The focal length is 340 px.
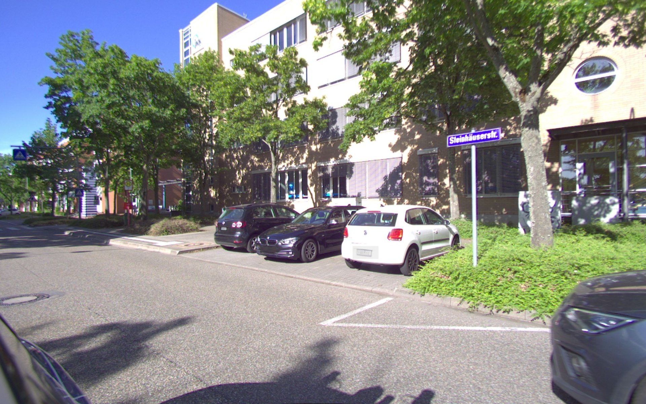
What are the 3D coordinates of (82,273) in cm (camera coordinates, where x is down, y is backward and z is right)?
(169, -807, -565)

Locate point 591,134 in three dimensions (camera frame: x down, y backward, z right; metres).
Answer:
(-2.62, -13.68, 11.16)

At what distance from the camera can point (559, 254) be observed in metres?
5.19

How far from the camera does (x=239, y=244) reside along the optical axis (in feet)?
34.7

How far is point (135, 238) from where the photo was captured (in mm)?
16541

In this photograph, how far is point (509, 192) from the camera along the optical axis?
619 inches

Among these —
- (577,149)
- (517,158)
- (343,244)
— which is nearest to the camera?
(343,244)

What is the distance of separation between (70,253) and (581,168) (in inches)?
944

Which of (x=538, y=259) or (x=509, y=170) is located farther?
(x=509, y=170)

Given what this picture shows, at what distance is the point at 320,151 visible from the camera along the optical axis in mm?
23517

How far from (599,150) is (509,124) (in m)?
3.58

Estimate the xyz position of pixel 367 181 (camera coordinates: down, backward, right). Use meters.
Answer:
(-1.15, -20.87, 3.06)

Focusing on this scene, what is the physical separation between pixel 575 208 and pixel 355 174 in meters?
11.6

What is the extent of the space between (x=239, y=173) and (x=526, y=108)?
84.7ft

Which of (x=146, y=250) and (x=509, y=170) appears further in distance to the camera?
(x=509, y=170)

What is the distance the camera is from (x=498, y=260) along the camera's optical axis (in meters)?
5.43

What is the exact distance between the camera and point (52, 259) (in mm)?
10652

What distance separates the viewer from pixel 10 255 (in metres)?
11.8

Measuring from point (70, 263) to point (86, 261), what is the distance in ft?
1.63

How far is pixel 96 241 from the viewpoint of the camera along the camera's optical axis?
17.1m

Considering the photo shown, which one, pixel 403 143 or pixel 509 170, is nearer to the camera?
pixel 509 170

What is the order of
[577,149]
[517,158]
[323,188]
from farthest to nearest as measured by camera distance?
[323,188]
[577,149]
[517,158]

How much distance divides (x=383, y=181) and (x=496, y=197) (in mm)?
6223
